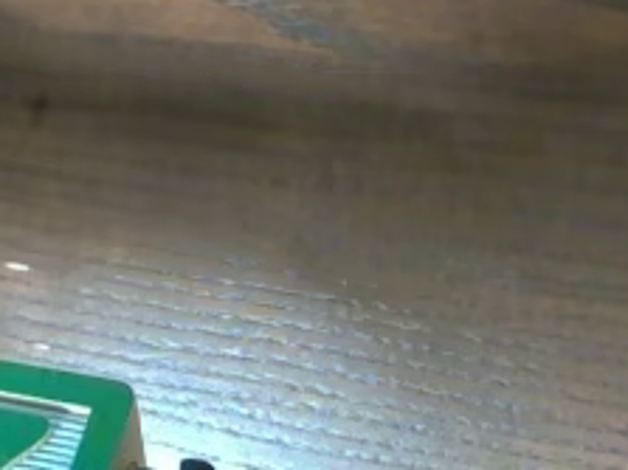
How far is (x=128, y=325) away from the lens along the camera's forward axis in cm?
18.5

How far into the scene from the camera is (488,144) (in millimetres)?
181

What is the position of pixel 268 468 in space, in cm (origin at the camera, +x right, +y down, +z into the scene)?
(-1.0, 4.6, 18.2)

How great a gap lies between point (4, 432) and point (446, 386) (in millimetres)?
108

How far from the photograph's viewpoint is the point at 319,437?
18.2 cm

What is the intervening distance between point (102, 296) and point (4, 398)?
0.097 meters

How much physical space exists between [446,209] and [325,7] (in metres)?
0.046

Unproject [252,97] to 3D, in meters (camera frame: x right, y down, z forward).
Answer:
(-0.013, -0.028, 0.184)

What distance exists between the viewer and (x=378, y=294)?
0.596ft

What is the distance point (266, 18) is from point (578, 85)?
2.37 inches

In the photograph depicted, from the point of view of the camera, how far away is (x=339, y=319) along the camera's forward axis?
182mm

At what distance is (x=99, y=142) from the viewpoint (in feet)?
0.612

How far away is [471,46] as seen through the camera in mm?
181

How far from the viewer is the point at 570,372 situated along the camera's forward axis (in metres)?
0.179

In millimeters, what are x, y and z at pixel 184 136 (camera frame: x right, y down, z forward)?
(-27, -20, 185)

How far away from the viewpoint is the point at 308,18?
0.603 feet

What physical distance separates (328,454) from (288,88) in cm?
7.2

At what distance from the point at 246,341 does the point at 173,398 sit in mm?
19
